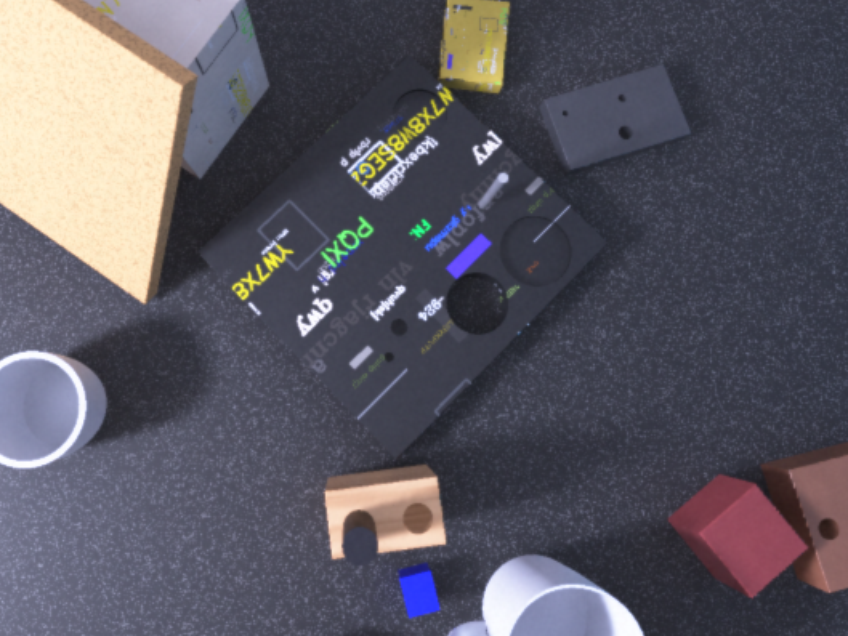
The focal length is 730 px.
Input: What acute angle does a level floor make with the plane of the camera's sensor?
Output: Approx. 7°
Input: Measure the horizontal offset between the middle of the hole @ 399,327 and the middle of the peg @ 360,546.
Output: Approx. 126 mm
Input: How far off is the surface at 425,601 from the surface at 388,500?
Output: Approx. 86 mm
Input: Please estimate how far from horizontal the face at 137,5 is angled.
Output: Approx. 0°
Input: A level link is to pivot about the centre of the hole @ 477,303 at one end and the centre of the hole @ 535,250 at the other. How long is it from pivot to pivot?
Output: Approx. 56 mm
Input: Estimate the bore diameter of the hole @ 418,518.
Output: Approx. 18 mm
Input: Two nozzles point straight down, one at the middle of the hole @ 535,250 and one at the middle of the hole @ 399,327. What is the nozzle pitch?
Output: Approx. 110 mm
